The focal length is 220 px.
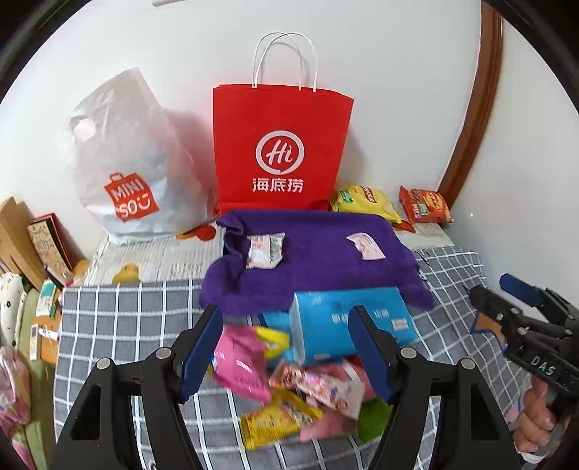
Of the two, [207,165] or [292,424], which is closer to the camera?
[292,424]

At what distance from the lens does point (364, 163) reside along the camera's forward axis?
0.516m

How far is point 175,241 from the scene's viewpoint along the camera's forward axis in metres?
0.394

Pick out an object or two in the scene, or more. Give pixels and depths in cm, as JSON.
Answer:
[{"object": "blue box", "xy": [336, 321], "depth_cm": 24.6}, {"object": "red paper bag", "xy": [278, 144], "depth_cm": 34.9}, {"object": "silvery snack packet", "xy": [263, 249], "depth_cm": 37.0}, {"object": "purple towel", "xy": [318, 260], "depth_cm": 39.1}, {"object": "pink packet", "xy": [366, 246], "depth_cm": 40.8}, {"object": "white plastic bag", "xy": [122, 162], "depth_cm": 25.3}]

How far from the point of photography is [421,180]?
1.901 ft

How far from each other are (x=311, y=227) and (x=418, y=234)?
295mm

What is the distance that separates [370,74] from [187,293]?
0.560 meters

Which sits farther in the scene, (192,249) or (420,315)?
(192,249)

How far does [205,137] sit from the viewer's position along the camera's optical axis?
15.65 inches

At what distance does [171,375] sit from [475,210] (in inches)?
31.23

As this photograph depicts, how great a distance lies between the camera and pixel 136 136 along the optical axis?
0.234 meters

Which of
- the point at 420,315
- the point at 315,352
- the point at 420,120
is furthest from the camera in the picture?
the point at 420,120

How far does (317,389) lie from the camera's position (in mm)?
199

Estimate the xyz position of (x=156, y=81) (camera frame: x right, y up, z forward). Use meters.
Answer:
(-0.249, 0.328, 0.279)

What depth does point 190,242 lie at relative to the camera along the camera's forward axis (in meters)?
0.397

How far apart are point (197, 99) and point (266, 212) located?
0.275m

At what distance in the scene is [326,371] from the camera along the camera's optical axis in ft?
0.714

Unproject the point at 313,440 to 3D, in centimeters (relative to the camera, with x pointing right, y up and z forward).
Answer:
(3.1, -21.4, 18.2)
